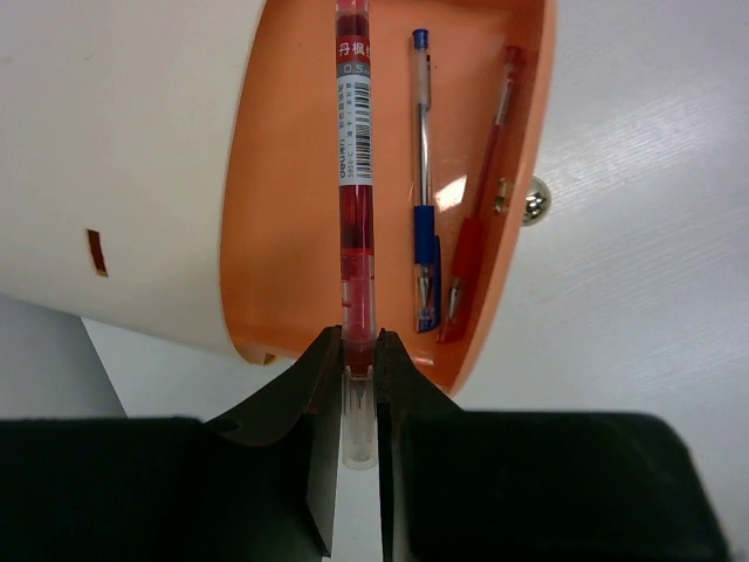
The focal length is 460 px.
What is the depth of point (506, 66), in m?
0.220
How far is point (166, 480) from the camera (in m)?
0.034
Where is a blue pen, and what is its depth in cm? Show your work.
Location: (425, 240)
Opposite edges: (422, 29), (429, 330)
Size in pixels = √((429 - 422)² + (330 - 29)²) = 301 px
Real size ≈ 14.7 cm
Depth = focal length · real size / size in pixels = 460 · 14.7 / 301 = 22.5 cm
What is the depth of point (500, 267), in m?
0.168
